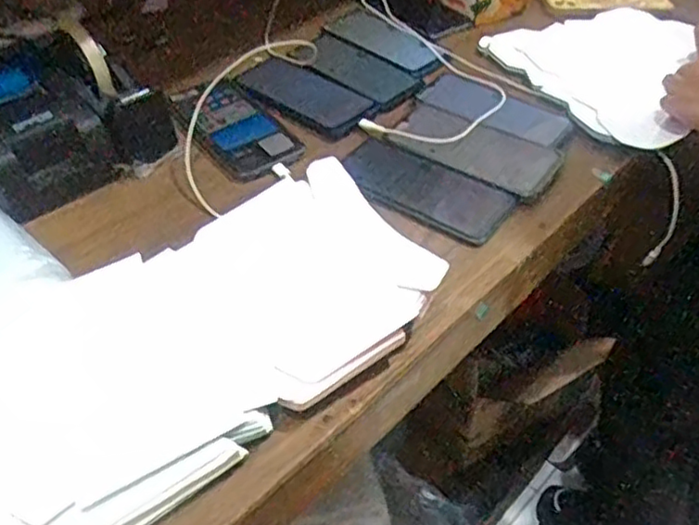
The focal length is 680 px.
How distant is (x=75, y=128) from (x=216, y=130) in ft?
0.449

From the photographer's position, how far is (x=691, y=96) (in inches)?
25.25

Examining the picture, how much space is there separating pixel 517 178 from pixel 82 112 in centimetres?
39.5

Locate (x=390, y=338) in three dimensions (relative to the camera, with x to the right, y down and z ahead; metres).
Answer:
(0.028, 0.052, 0.463)

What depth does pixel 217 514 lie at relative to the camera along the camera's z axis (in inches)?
15.65

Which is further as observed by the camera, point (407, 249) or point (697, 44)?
point (697, 44)

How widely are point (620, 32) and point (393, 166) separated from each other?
37.9 cm

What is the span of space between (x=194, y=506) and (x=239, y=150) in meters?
0.360

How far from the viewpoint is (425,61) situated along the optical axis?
29.85 inches

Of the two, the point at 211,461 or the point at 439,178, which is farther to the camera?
the point at 439,178

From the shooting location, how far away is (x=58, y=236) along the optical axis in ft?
1.902

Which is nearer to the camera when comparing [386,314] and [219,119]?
[386,314]

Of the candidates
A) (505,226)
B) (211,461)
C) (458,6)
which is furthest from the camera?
(458,6)

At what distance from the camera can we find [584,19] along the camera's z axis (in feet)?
2.796

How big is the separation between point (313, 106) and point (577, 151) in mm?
272

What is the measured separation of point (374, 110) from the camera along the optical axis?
27.77 inches

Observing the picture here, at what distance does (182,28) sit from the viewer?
838 millimetres

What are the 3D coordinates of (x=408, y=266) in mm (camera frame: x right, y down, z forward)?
(43, 3, 491)

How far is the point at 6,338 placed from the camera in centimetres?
47.2

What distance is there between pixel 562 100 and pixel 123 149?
1.463 ft

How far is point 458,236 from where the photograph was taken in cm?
57.4

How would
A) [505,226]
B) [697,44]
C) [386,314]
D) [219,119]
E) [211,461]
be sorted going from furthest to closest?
[697,44], [219,119], [505,226], [386,314], [211,461]

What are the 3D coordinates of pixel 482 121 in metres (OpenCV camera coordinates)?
(0.134, -0.143, 0.683)
